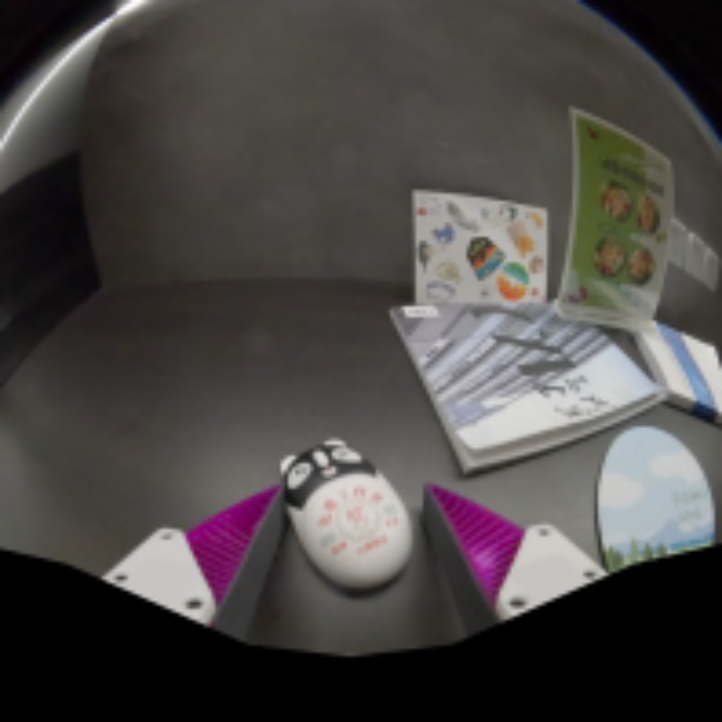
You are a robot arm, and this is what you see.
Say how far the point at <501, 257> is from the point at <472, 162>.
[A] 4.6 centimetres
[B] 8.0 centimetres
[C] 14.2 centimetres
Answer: [C]
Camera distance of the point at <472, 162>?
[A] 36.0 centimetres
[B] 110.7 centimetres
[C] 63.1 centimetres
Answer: [A]
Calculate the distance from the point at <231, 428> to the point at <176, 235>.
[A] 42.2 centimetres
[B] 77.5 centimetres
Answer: [A]
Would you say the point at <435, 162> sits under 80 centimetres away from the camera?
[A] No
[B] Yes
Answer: [B]
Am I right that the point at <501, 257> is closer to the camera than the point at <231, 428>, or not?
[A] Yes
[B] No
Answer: [B]
